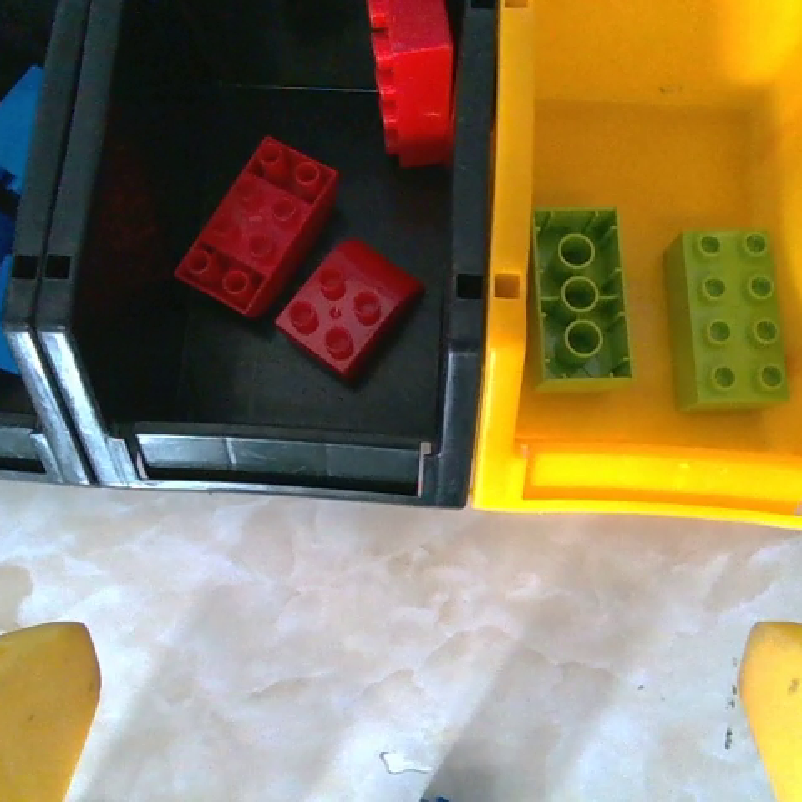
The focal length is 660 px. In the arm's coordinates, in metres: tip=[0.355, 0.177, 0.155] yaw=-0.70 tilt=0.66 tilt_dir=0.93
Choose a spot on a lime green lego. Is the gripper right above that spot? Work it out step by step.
Lime green lego: at (729, 366)
Going straight down, the gripper lands at: (437, 591)
Gap right in the picture ≈ 0.101 m
Gap up in the picture ≈ 0.074 m
Picture right, in the arm's axes = (cos(yaw), sin(yaw)) = (cos(-0.70), sin(-0.70)) = (0.765, -0.644)
Picture up, in the arm's axes = (-sin(yaw), cos(yaw)) = (0.644, 0.765)
Move = gap right · picture right + gap up · picture up = 0.101 · (0.765, -0.644) + 0.074 · (0.644, 0.765) = (0.125, -0.008) m
Goal = tip + move = (0.355, 0.177) + (0.125, -0.008) = (0.480, 0.169) m
Length of the move = √(0.125² + (-0.008)²) = 0.125 m
Lined up (within 0.02 m)? 0.125 ≥ 0.02, so no
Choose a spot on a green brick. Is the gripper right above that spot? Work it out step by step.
Green brick: at (577, 276)
Going straight down, the gripper lands at: (437, 591)
Gap right in the picture ≈ 0.052 m
Gap up in the picture ≈ 0.109 m
Picture right, in the arm's axes = (cos(yaw), sin(yaw)) = (cos(-0.70), sin(-0.70)) = (0.765, -0.644)
Picture up, in the arm's axes = (-sin(yaw), cos(yaw)) = (0.644, 0.765)
Move = gap right · picture right + gap up · picture up = 0.052 · (0.765, -0.644) + 0.109 · (0.644, 0.765) = (0.110, 0.050) m
Goal = tip + move = (0.355, 0.177) + (0.110, 0.050) = (0.465, 0.227) m
Length of the move = √(0.110² + 0.050²) = 0.121 m
Lined up (within 0.02 m)? 0.121 ≥ 0.02, so no
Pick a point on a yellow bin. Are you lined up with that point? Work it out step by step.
Yellow bin: at (677, 112)
Going straight down, the gripper lands at: (437, 591)
Gap right in the picture ≈ 0.100 m
Gap up in the picture ≈ 0.187 m
Picture right, in the arm's axes = (cos(yaw), sin(yaw)) = (cos(-0.70), sin(-0.70)) = (0.765, -0.644)
Picture up, in the arm's axes = (-sin(yaw), cos(yaw)) = (0.644, 0.765)
Move = gap right · picture right + gap up · picture up = 0.100 · (0.765, -0.644) + 0.187 · (0.644, 0.765) = (0.197, 0.079) m
Goal = tip + move = (0.355, 0.177) + (0.197, 0.079) = (0.552, 0.256) m
Length of the move = √(0.197² + 0.079²) = 0.212 m
Lined up (within 0.02 m)? 0.212 ≥ 0.02, so no
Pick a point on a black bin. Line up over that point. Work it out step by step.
Black bin: at (187, 393)
Going straight down, the gripper lands at: (437, 591)
Gap right in the picture ≈ -0.092 m
Gap up in the picture ≈ 0.072 m
Picture right, in the arm's axes = (cos(yaw), sin(yaw)) = (cos(-0.70), sin(-0.70)) = (0.765, -0.644)
Picture up, in the arm's axes = (-sin(yaw), cos(yaw)) = (0.644, 0.765)
Move = gap right · picture right + gap up · picture up = -0.092 · (0.765, -0.644) + 0.072 · (0.644, 0.765) = (-0.024, 0.114) m
Goal = tip + move = (0.355, 0.177) + (-0.024, 0.114) = (0.331, 0.291) m
Length of the move = √((-0.024)² + 0.114²) = 0.116 m
Lined up before moving (within 0.02 m)? 0.116 ≥ 0.02, so no
